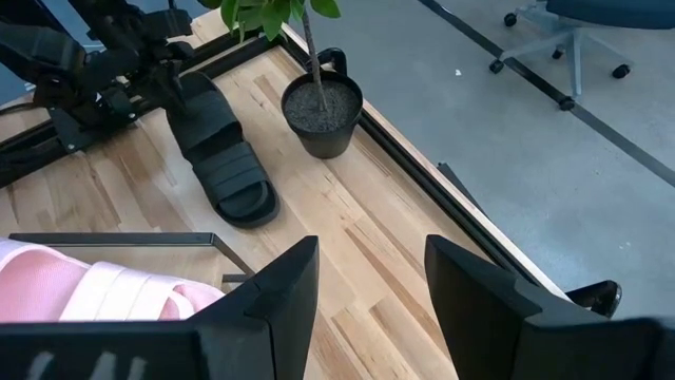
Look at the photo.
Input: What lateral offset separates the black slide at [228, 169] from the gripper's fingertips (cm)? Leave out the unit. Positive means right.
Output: -18.3
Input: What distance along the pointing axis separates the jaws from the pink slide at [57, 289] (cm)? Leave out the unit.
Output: 13.8
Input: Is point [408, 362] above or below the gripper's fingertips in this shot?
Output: below
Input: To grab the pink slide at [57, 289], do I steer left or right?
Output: left
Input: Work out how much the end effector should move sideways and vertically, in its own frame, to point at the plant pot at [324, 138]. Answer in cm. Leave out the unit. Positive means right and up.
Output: (-4.0, -5.0)
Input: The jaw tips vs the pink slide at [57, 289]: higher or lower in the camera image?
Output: higher
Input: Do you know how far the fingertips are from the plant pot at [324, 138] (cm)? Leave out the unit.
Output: 40.6
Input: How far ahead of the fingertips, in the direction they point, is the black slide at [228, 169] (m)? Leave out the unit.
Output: 0.391
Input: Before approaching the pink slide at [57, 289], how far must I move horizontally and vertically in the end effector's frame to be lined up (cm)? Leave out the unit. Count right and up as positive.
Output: (-24.9, -12.0)
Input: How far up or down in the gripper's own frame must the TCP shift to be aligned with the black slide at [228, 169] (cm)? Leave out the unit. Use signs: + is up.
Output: -9.4
